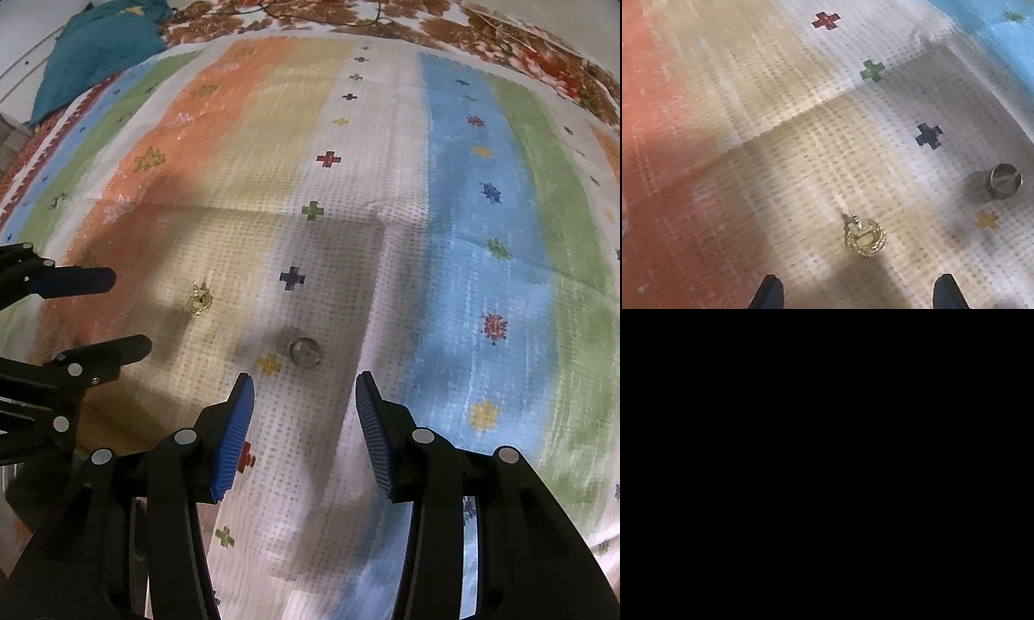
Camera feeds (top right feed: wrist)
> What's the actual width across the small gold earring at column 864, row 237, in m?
0.021 meters
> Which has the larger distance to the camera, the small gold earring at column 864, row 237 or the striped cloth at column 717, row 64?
The striped cloth
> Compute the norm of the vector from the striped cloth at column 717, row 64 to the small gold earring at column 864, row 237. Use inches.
5.8 inches
